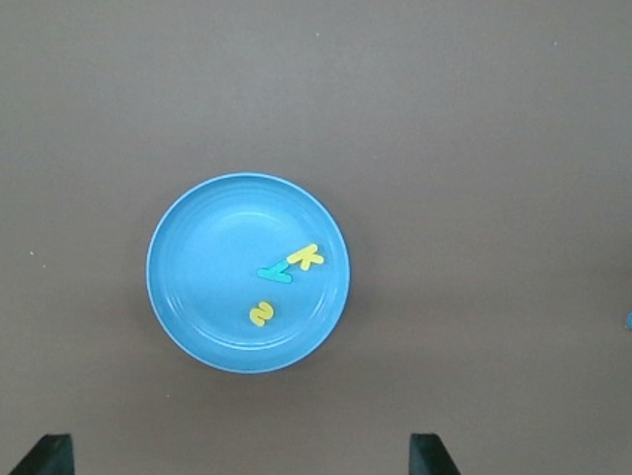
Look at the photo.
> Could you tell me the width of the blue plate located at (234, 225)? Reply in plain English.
Maybe 20 cm.
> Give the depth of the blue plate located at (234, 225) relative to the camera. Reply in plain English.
Approximately 57 cm.
